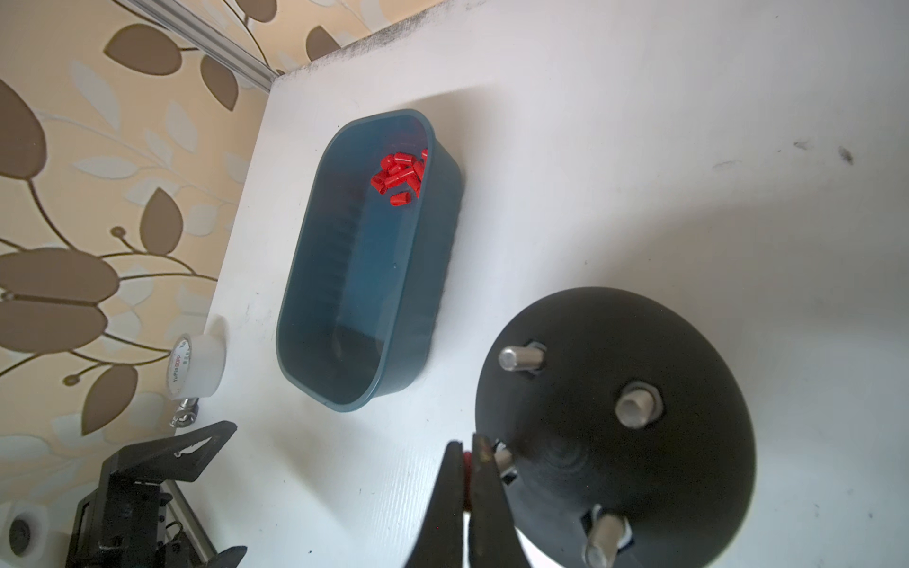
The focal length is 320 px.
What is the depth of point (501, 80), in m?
0.31
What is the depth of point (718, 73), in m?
0.21
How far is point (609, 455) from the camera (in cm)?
10.2
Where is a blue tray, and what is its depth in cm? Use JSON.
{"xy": [370, 257], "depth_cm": 36.5}
